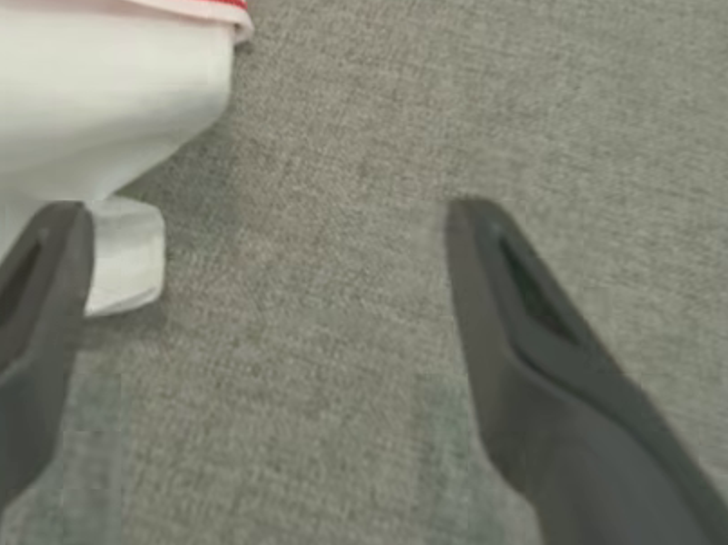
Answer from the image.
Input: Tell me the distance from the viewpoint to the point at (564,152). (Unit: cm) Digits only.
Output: 15.6
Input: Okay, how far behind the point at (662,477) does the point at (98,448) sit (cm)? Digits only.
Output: 3.9
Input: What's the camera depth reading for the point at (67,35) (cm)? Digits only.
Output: 10.8
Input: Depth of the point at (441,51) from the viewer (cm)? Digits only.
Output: 16.6
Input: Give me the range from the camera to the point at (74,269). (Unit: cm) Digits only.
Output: 9.3
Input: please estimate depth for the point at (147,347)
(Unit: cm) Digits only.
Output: 12.4
